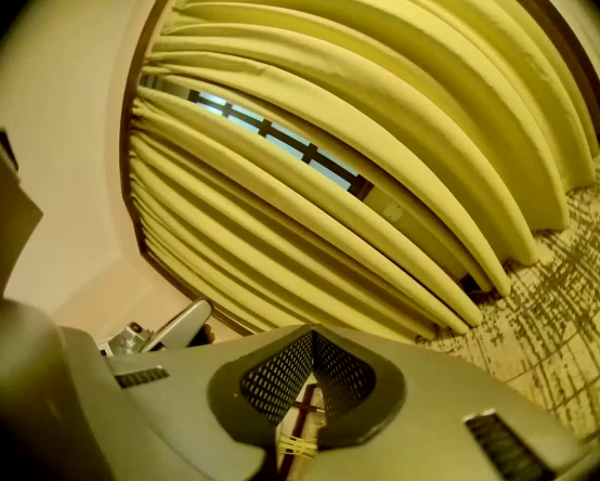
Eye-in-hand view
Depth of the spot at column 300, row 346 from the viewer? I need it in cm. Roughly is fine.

9cm.

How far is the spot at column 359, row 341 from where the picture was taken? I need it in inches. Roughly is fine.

3in.

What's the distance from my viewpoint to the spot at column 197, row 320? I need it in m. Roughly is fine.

0.16m.

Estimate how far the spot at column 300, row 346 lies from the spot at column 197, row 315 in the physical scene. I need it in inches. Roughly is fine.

5in.

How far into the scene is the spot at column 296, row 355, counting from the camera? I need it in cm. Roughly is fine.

8cm.

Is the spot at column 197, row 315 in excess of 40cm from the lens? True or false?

False.

